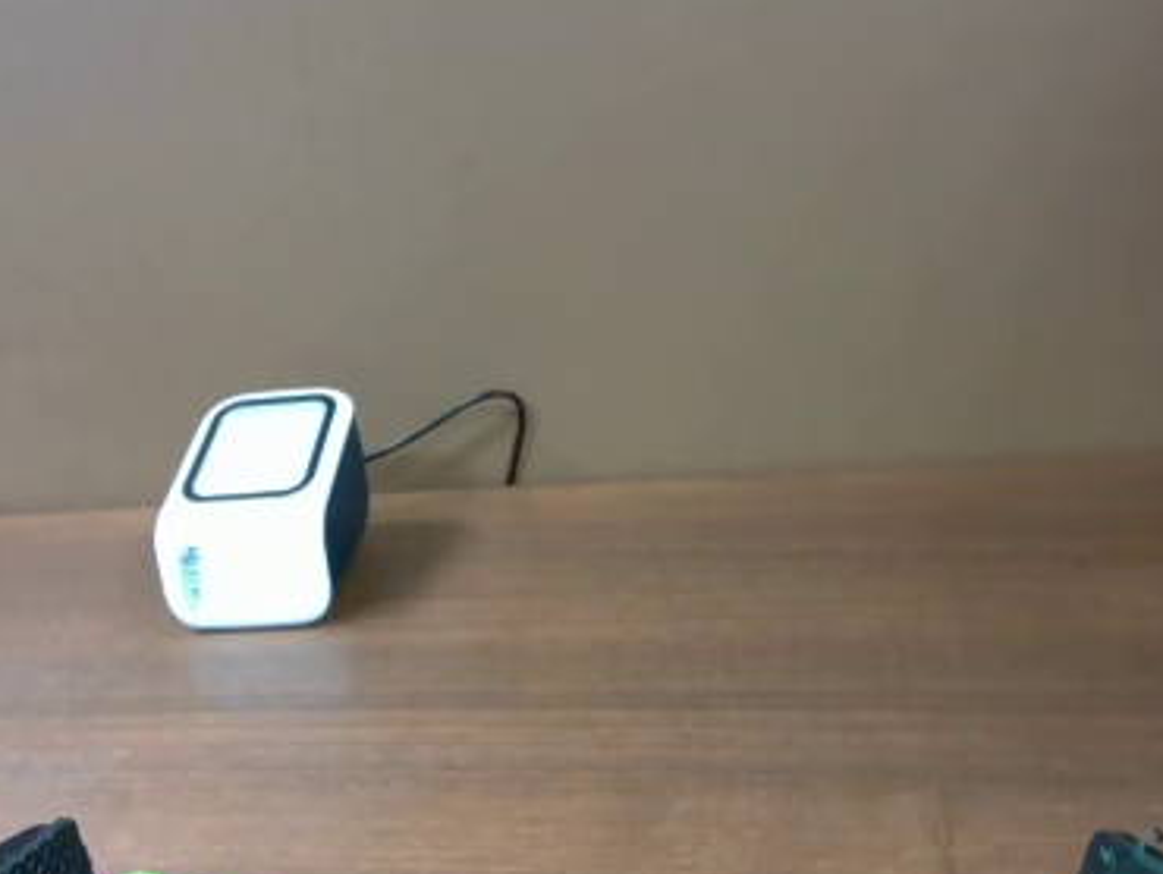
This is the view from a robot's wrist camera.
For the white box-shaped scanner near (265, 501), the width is 104 mm.
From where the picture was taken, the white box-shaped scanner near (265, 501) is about 504 mm away.
